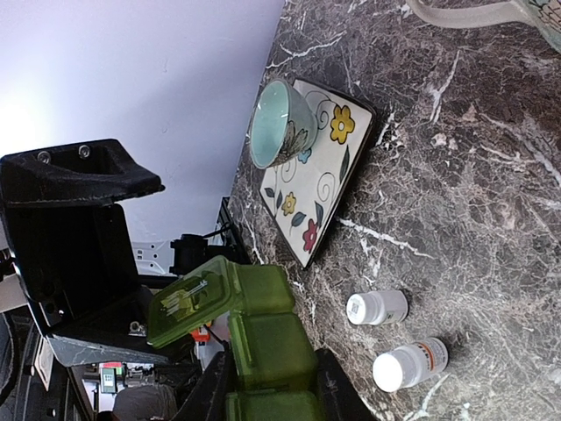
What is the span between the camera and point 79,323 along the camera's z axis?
0.121m

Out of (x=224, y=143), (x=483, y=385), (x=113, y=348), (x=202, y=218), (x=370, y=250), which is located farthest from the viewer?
(x=202, y=218)

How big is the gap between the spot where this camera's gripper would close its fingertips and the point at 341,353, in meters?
0.252

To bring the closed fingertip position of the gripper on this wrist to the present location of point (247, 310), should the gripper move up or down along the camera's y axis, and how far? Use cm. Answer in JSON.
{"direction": "up", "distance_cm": 1.9}

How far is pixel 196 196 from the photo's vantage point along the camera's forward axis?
0.768m

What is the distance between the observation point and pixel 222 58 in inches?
23.89

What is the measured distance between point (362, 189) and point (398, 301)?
127mm

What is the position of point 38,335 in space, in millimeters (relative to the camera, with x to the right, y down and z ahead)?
(-3849, 2040, 3608)

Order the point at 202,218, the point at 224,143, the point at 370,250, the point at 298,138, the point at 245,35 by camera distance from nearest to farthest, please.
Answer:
the point at 370,250
the point at 298,138
the point at 245,35
the point at 224,143
the point at 202,218

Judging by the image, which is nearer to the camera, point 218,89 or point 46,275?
point 46,275

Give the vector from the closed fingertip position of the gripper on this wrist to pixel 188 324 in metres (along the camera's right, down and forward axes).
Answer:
(-0.030, -0.012, 0.004)

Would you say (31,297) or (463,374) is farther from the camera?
(463,374)

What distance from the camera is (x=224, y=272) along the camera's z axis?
4.21 inches

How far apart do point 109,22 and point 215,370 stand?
700 millimetres

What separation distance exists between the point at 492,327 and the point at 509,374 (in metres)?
0.037

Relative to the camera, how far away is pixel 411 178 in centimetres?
24.9

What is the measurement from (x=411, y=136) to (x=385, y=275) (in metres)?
0.133

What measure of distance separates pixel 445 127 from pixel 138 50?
61.5 cm

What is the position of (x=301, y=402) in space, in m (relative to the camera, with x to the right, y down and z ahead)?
(0.008, 0.050, 0.068)

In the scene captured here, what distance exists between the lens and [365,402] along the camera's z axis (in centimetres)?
25.8

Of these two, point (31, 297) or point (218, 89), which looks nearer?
point (31, 297)

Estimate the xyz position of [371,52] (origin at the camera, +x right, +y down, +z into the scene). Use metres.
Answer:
(0.115, -0.184, 0.303)

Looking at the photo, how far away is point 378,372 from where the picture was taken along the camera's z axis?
184mm

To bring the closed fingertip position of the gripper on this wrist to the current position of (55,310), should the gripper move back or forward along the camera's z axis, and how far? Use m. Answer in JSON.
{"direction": "forward", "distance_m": 0.028}

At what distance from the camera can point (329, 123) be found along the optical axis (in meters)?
0.358

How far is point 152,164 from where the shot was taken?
68.8cm

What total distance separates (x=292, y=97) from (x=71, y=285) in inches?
11.60
